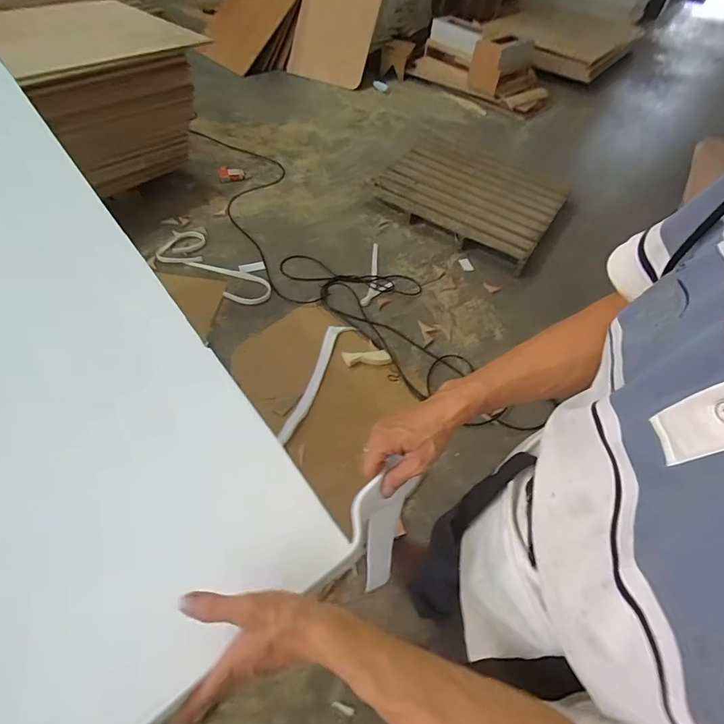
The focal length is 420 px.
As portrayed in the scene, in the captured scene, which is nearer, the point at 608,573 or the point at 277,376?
the point at 608,573

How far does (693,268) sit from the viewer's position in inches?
9.36

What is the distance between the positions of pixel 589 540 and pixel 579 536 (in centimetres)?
1.3

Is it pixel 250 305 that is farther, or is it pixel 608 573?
pixel 250 305

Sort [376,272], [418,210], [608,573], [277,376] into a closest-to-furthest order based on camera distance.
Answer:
[608,573] → [277,376] → [376,272] → [418,210]

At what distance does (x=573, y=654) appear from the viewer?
11.74 inches

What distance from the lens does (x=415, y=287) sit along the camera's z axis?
7.099ft

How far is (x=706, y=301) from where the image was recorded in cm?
22.0

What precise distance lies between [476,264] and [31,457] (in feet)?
6.74

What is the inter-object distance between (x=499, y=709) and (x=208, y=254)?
229.6 cm

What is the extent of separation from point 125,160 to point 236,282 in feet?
3.50

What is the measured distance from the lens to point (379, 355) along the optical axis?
5.926 ft

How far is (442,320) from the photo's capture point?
2015 millimetres

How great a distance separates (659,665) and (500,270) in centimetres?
222.7

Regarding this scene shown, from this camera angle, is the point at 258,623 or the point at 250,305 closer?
the point at 258,623

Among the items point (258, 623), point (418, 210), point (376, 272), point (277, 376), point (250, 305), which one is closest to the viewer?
point (258, 623)

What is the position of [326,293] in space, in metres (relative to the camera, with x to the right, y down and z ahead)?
(-0.177, -0.344, 2.096)

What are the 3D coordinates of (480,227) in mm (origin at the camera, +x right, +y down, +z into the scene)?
(703, -801, 2481)

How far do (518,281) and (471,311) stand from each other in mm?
391

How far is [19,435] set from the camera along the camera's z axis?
2.545 feet

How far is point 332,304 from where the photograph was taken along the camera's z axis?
204.0 centimetres

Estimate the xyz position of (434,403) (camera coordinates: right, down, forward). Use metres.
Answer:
(0.083, 0.046, 0.480)

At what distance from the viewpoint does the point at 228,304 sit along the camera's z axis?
1.98 meters
